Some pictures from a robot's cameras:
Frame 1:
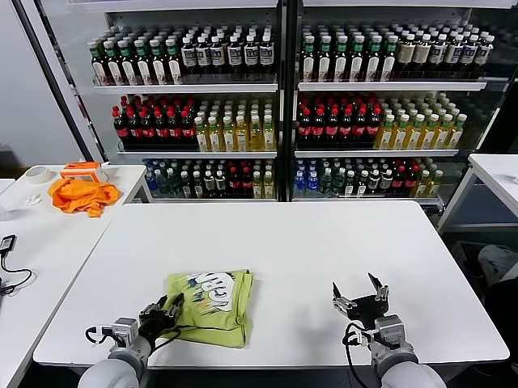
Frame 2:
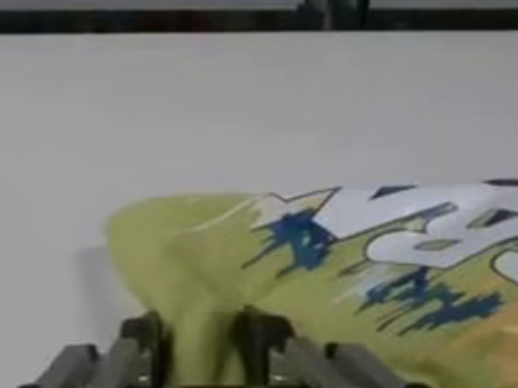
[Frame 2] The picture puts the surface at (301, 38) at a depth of 53.8 centimeters.
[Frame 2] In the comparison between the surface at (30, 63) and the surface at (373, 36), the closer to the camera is the surface at (30, 63).
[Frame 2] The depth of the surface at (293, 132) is 39.2 centimeters.
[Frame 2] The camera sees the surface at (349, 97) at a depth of 44.0 centimeters.
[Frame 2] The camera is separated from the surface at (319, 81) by 46.1 centimeters.
